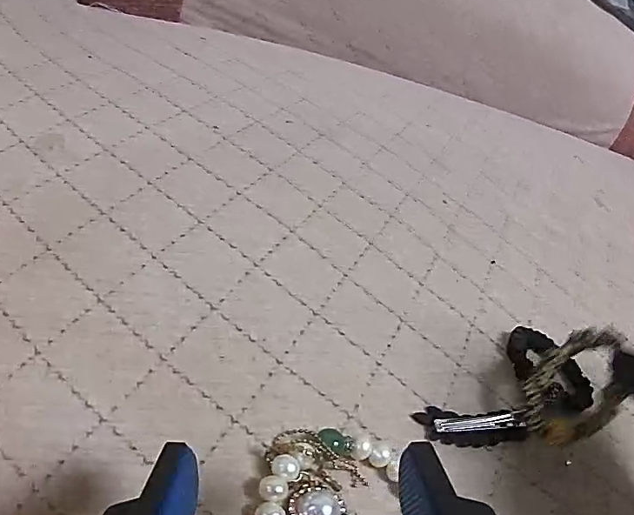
**Question:** Does the camera see the spot at pixel (517, 488) at a greater distance than the spot at pixel (304, 190)? Format: JSON
**Answer:** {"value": false}

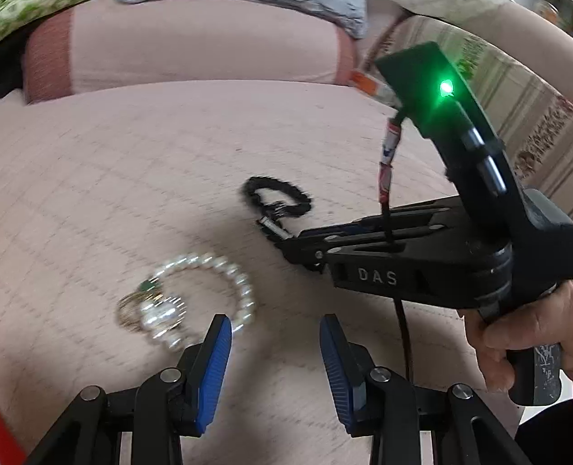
**Question:** Does the camera see the spot at pixel (137, 86) at a greater distance than the spot at pixel (395, 58)? Format: JSON
**Answer:** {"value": true}

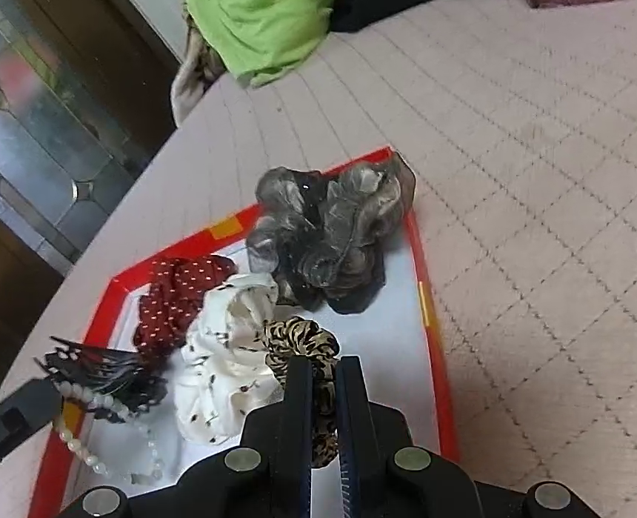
**Question:** Does the camera see the spot at pixel (64, 89) at a greater distance than the spot at pixel (583, 211)? Format: JSON
**Answer:** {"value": true}

